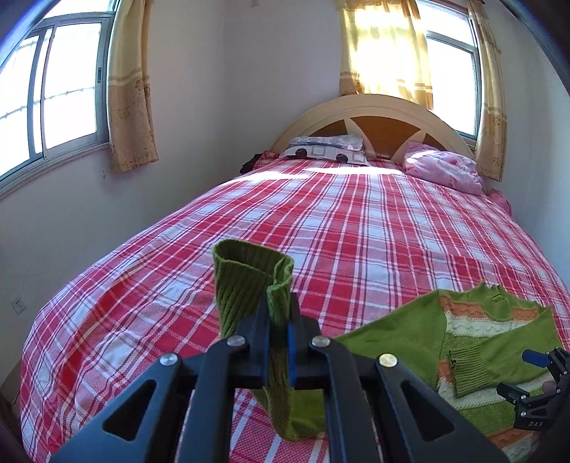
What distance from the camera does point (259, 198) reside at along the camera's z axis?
0.726m

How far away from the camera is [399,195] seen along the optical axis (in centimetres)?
77.7

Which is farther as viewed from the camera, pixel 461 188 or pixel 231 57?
pixel 231 57

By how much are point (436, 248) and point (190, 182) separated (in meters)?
1.653

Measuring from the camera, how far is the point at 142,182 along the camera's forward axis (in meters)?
1.176

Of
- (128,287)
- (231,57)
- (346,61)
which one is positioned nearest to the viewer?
(128,287)

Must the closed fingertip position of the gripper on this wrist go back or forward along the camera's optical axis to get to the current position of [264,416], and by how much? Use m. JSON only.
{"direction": "forward", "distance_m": 0.044}

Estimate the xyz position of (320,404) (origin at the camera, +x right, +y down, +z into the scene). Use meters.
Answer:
(0.043, 0.168, 0.178)

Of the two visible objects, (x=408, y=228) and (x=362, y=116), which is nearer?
(x=408, y=228)

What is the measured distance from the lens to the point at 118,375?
0.189 metres

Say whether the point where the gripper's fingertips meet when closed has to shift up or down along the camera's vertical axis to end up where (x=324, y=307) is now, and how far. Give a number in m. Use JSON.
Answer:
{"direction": "down", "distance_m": 0.064}

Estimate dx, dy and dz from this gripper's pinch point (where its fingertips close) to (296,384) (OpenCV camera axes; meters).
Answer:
(0.006, 0.010, -0.072)

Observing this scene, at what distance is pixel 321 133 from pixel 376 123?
1.470 ft

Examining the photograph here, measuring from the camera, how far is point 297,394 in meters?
0.188

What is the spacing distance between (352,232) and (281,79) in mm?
1659

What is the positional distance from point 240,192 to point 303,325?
0.748 metres

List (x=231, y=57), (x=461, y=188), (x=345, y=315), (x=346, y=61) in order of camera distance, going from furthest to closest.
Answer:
(x=231, y=57) > (x=346, y=61) > (x=461, y=188) > (x=345, y=315)

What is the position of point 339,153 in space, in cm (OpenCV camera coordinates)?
(39.3, -57.6, 129.0)

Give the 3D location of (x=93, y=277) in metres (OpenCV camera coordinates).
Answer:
(-0.411, 0.077, 0.347)

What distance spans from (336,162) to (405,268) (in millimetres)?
1109

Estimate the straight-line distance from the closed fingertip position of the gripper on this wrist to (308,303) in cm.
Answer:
20.7

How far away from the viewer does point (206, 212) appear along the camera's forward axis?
2.030 feet

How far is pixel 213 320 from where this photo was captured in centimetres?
29.6

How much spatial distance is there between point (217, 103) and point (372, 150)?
1402mm

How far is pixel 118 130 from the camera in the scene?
0.828 metres

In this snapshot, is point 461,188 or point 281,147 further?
point 281,147

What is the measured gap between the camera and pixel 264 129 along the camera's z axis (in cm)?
172.1
